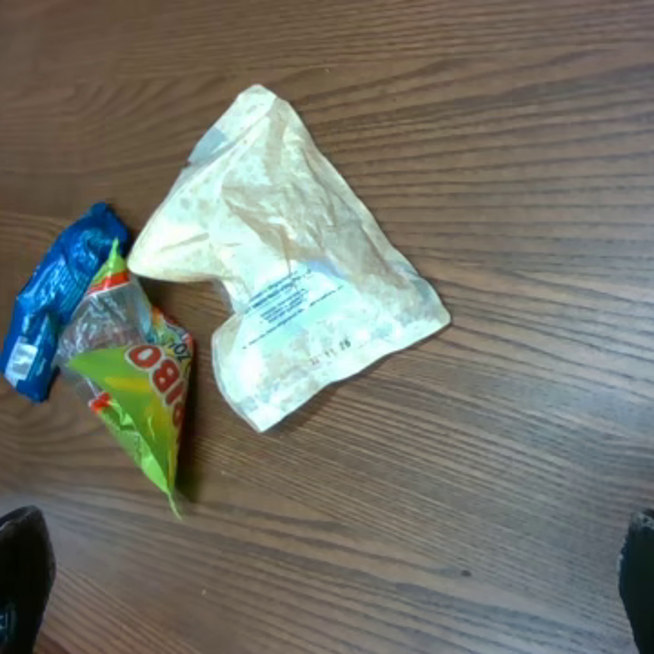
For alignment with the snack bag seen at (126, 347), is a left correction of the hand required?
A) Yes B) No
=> A) Yes
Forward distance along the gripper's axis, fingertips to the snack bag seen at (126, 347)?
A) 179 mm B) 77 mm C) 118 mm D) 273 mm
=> D) 273 mm
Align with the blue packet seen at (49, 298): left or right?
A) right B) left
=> B) left
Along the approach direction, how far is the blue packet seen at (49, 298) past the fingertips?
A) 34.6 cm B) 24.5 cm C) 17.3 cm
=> A) 34.6 cm
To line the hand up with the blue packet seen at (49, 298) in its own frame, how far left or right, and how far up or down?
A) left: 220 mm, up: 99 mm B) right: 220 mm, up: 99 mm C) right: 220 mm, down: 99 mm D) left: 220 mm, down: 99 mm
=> D) left: 220 mm, down: 99 mm
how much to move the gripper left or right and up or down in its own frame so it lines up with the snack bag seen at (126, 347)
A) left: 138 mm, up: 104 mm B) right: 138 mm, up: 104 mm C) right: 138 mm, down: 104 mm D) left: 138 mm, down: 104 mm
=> D) left: 138 mm, down: 104 mm
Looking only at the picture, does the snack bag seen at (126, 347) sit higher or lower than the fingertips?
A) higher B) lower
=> A) higher
